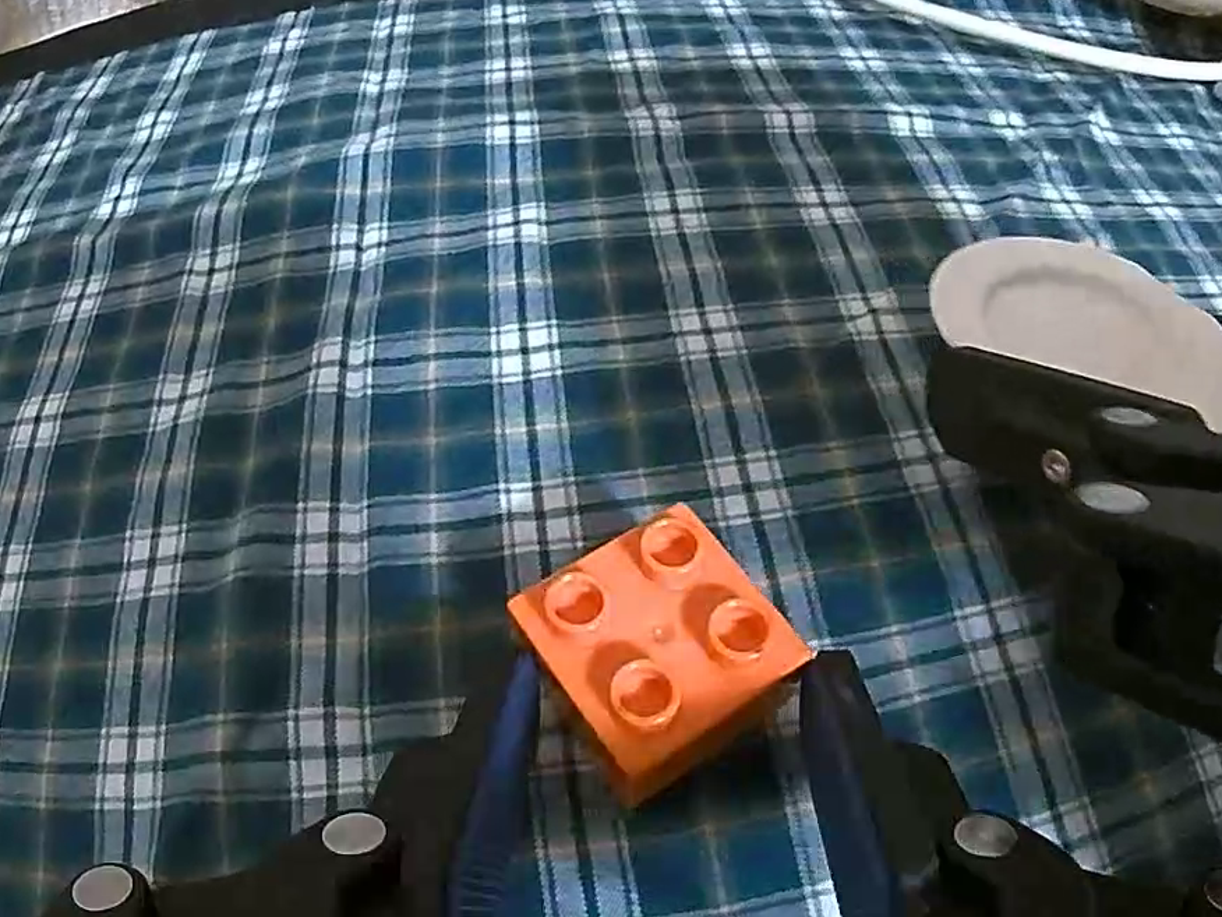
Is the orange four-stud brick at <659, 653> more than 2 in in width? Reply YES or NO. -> NO.
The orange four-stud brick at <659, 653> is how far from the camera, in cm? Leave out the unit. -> 11.3
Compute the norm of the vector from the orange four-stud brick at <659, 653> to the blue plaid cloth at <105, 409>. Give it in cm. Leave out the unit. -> 13.3
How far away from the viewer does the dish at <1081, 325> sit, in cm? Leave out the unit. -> 15.0
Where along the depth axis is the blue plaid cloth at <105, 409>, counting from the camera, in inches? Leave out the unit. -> 6.2
